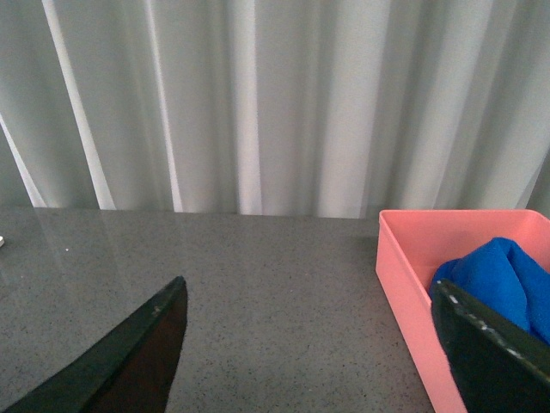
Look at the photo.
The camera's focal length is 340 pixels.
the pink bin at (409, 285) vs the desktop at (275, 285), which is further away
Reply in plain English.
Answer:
Looking at the pink bin at (409, 285) and the desktop at (275, 285), the one further back is the desktop.
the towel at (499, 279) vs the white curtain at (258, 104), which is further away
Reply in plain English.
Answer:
Looking at the towel at (499, 279) and the white curtain at (258, 104), the one further back is the white curtain.
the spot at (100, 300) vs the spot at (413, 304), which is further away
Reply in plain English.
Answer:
Looking at the spot at (100, 300) and the spot at (413, 304), the one further back is the spot at (100, 300).
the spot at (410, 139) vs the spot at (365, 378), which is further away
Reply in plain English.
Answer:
Looking at the spot at (410, 139) and the spot at (365, 378), the one further back is the spot at (410, 139).
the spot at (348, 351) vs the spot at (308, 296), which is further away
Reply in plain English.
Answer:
Looking at the spot at (348, 351) and the spot at (308, 296), the one further back is the spot at (308, 296).
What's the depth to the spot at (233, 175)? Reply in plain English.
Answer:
Along the camera's viewing axis, the spot at (233, 175) is 0.705 m out.
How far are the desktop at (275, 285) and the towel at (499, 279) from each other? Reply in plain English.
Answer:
From the desktop at (275, 285) to the towel at (499, 279) it is 0.296 m.
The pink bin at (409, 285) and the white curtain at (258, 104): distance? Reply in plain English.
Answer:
Taking depth into account, the pink bin at (409, 285) and the white curtain at (258, 104) are 0.373 m apart.
